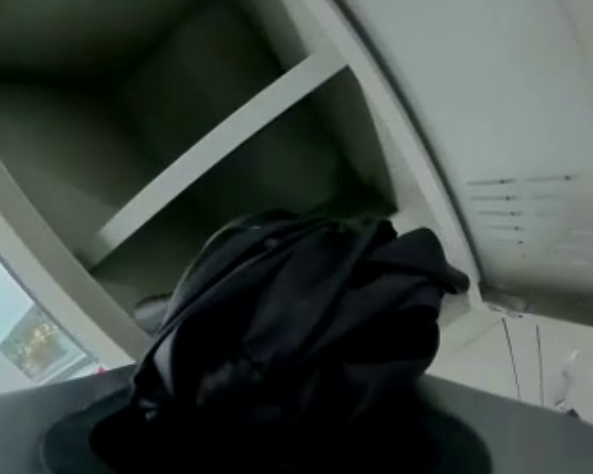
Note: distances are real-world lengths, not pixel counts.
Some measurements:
Measure the straight-line distance from the spot at pixel column 467, row 97 to the spot at pixel column 493, row 68. 1.9 cm.
I need to know: is the spot at pixel column 467, row 231 over 9 cm from the camera? Yes.
Need the closer of the spot at pixel column 282, row 101 and the spot at pixel column 250, row 344 to the camera. The spot at pixel column 250, row 344.
Out of the spot at pixel column 527, row 155 and the spot at pixel column 6, row 227, which one is the farther away? The spot at pixel column 6, row 227.
What's the depth of the spot at pixel column 493, row 68 in this frame? 9.0 cm.
